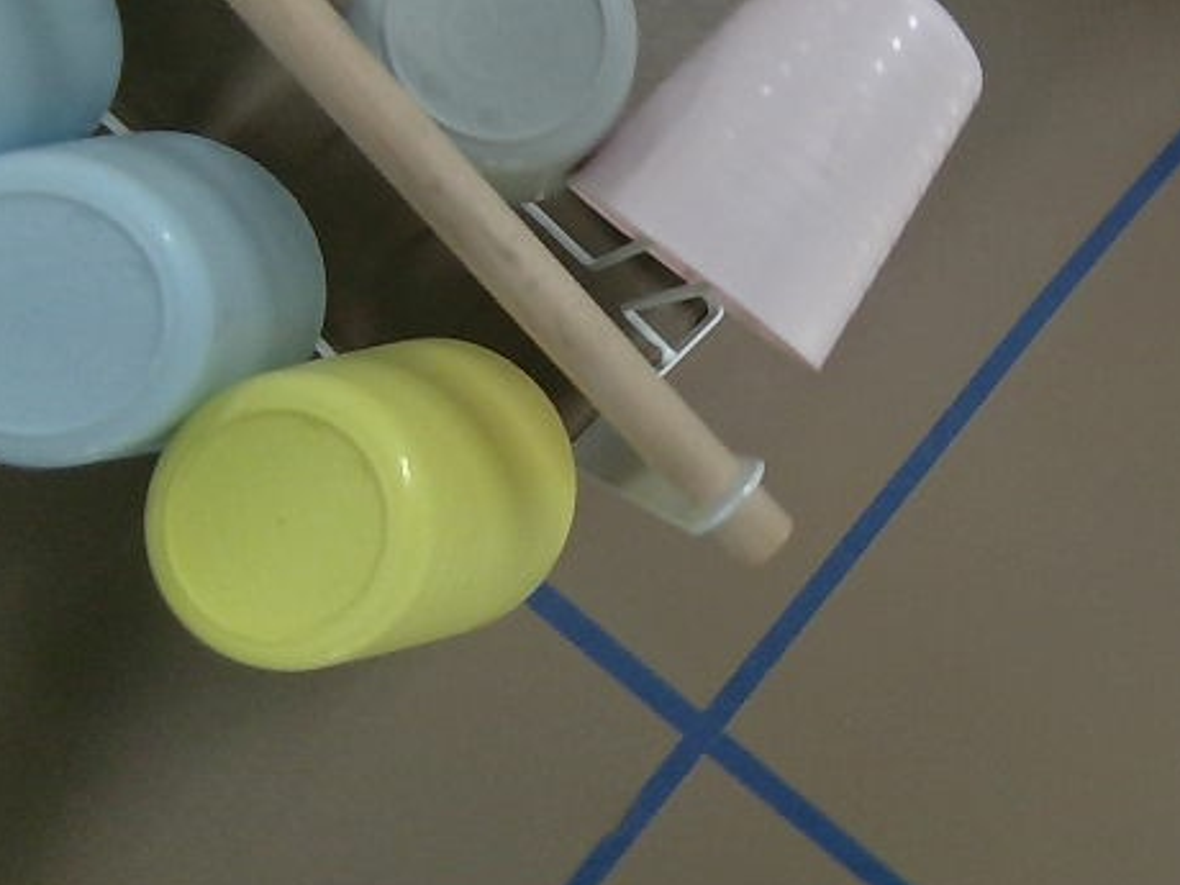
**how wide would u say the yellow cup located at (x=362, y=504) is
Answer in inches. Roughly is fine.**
2

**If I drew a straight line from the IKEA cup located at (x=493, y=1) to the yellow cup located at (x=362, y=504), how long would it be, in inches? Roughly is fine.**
4

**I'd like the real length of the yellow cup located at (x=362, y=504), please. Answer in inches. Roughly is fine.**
4

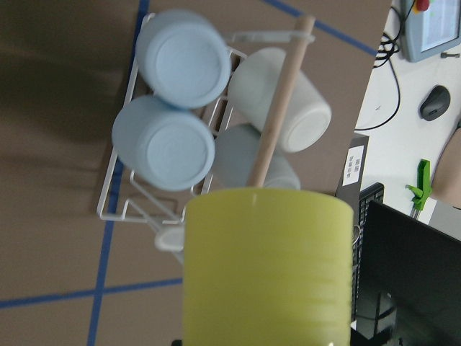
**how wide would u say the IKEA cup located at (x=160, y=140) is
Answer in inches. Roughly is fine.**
2

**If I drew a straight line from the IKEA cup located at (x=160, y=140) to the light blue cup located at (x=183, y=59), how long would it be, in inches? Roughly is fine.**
2

